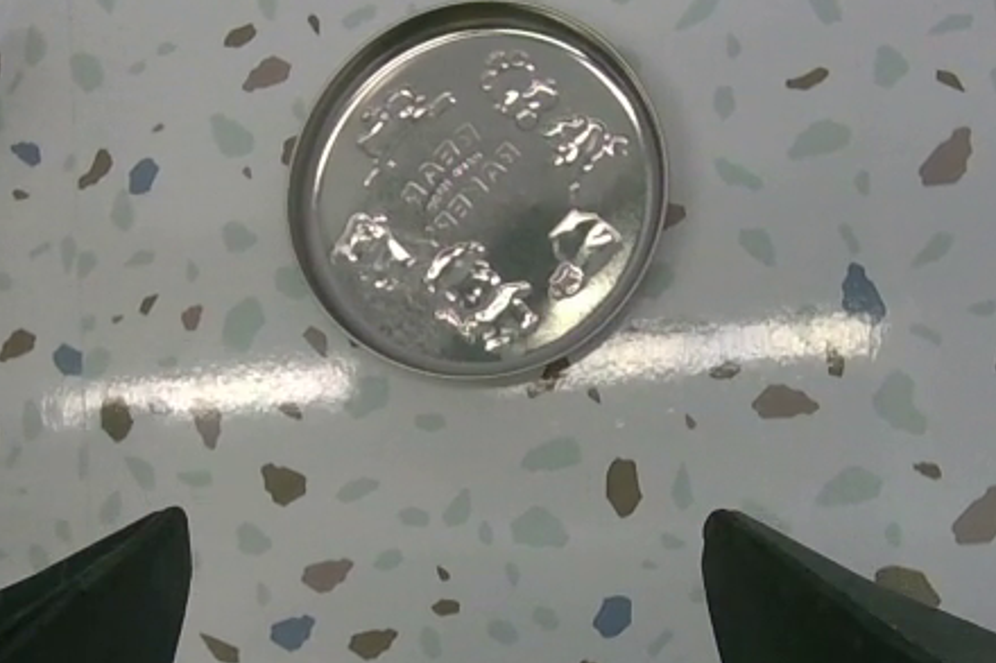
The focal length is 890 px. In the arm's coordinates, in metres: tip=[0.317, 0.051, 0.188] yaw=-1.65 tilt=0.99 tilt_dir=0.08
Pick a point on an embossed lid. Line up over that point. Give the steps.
Embossed lid: at (476, 186)
Spot straight below the gripper: (565, 522)
Gap right in the picture ≈ -0.030 m
Gap up in the picture ≈ 0.122 m
Picture right, in the arm's axes = (cos(yaw), sin(yaw)) = (cos(-1.65), sin(-1.65)) = (-0.079, -0.997)
Picture up, in the arm's axes = (-sin(yaw), cos(yaw)) = (0.997, -0.079)
Move = gap right × picture right + gap up × picture up = -0.030 × (-0.079, -0.997) + 0.122 × (0.997, -0.079) = (0.124, 0.020) m
New position = tip + move = (0.317, 0.051) + (0.124, 0.020) = (0.441, 0.071) m
Distance to move = √(0.124² + 0.020²) = 0.126 m
Lined up already (within 0.02 m)? 0.126 ≥ 0.02, so no
